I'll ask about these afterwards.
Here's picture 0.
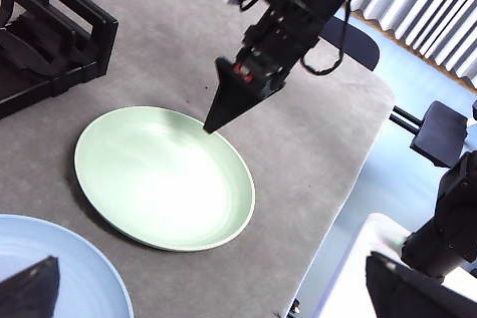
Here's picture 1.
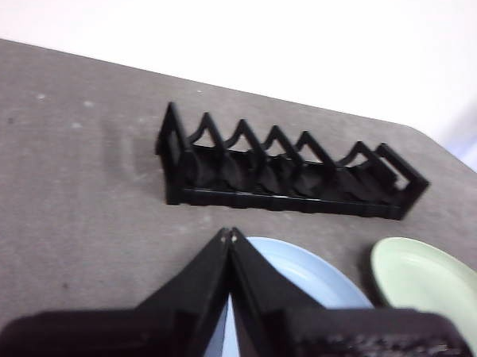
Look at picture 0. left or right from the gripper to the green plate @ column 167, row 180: Left
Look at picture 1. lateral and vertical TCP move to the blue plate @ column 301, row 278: Right: 3.1 in and down: 7.0 in
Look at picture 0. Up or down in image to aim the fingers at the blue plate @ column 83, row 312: Down
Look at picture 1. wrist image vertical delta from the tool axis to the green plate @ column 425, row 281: Down: 9.2 in
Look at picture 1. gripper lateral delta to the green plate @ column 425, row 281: Right: 10.1 in
